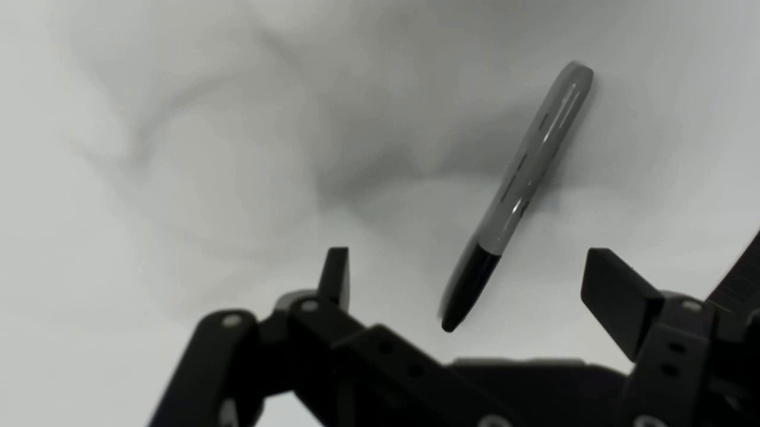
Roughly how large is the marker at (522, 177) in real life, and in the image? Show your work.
Actual size ~ 13.8 cm
Edge pixels: (443, 328), (582, 65)
Size in pixels = sqrt((582 - 443)**2 + (328 - 65)**2) = 297 px
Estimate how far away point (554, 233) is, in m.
0.209
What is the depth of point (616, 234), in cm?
20.9
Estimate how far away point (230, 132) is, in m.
0.193
